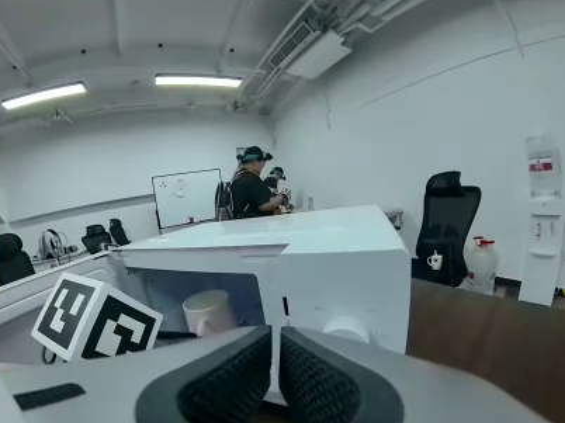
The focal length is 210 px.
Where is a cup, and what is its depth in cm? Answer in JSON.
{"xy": [208, 311], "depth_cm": 29.9}
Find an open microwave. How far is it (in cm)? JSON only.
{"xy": [309, 260], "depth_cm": 15.5}
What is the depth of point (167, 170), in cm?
361.6
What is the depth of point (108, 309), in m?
0.129
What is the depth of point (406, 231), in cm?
229.8
